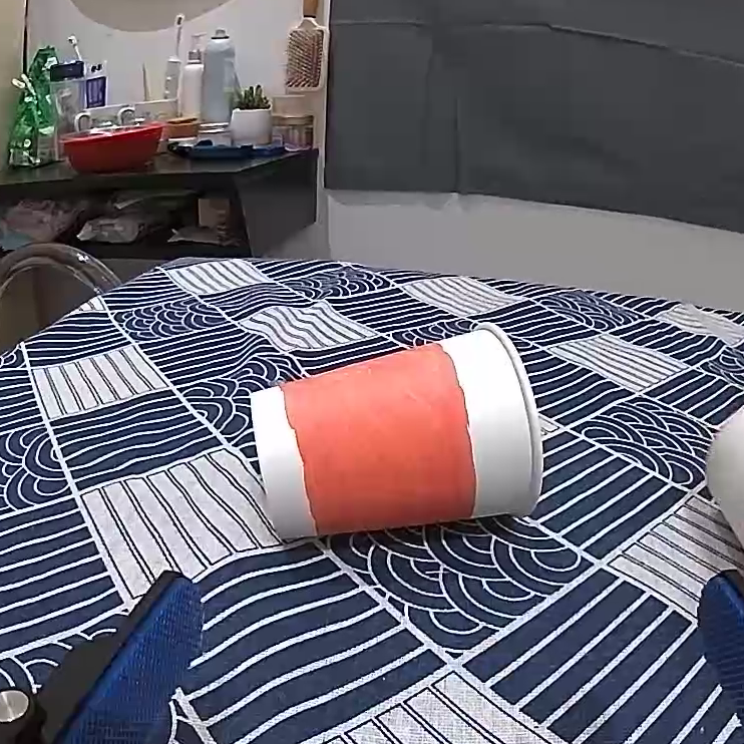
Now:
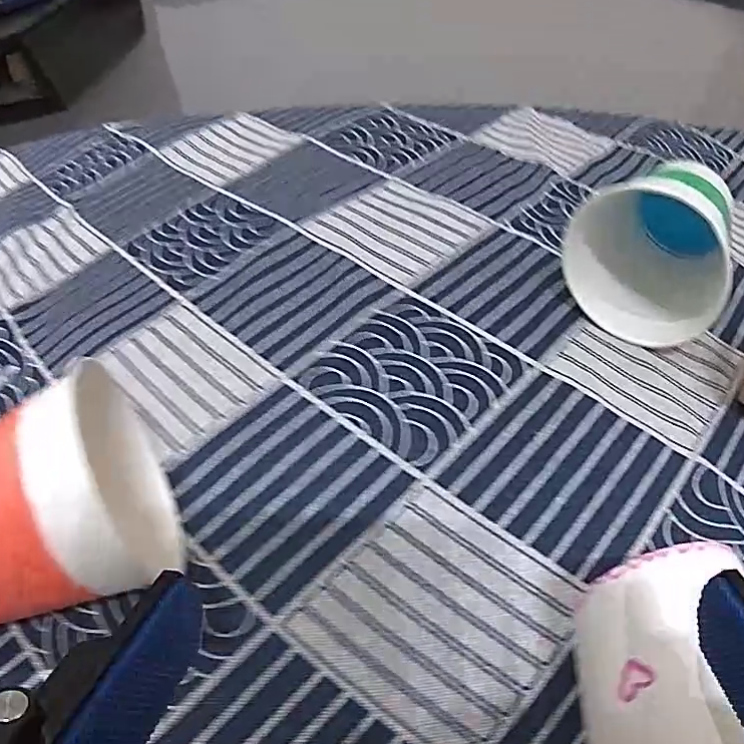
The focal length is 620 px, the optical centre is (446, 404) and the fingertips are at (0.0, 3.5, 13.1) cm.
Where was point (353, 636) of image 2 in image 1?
[666, 573]
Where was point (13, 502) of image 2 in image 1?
[444, 404]
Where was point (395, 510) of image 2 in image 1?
[676, 507]
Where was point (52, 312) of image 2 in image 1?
[334, 363]
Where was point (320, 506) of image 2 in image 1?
[617, 500]
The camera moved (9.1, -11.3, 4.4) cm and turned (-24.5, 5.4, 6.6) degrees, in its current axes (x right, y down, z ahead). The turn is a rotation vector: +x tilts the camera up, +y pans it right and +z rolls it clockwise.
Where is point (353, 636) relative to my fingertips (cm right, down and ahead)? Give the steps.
Match in image 1: (666, 573)
Lens distortion: large, but it has little effect on this depth
Without the rotation = (666, 573) rotated by (24.5, -5.4, -6.6) degrees = (601, 280)
Parallax in y = 280 − 636 = -356 px
Pixels from centre = 280 − 404 = -124 px
Depth = (focal length × move down − pixels from centre × move ahead) ÷ parallax = (620 × (-11.3) − (-124) × 4.4) ÷ (-356) = (-7006 − (-545.6)) ÷ (-356) = -6460.4 ÷ (-356) = 18.1 cm
Right of the camera ≈ -2.9 cm
Down from the camera ≈ 7.2 cm
Offset = (right, down, depth) − fingertips = (-2.9, 7.2, 18.1) − (0.0, 3.5, 13.1) = (-2.9, 3.7, 5.0) cm
Between the fingers? no
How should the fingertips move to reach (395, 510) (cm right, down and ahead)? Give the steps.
Match in image 1: (676, 507)
Lens distortion: small
Without the rotation = (676, 507) rotated by (24.5, -5.4, -6.6) degrees = (611, 214)
Parallax in y = 214 − 510 = -296 px
Pixels from centre = 214 − 404 = -190 px
Depth = (focal length × move down − pixels from centre × move ahead) ÷ parallax = (620 × (-11.3) − (-190) × 4.4) ÷ (-296) = (-7006 − (-836)) ÷ (-296) = -6170 ÷ (-296) = 20.8 cm
Right of the camera = (x − centre x) × depth ÷ focal length = (395 − 446) × 20.8 ÷ 620 = -1.7 cm
Down from the camera = (y − centre y) × depth ÷ focal length = (510 − 404) × 20.8 ÷ 620 = 3.6 cm
Offset = (right, down, depth) − fingertips = (-1.7, 3.6, 20.8) − (0.0, 3.5, 13.1) = (-1.7, 0.1, 7.7) cm
Between the fingers? no
